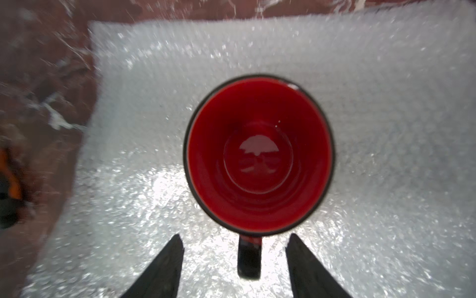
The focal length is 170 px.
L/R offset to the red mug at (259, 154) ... 0.026 m to the right
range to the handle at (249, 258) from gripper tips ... 0.017 m
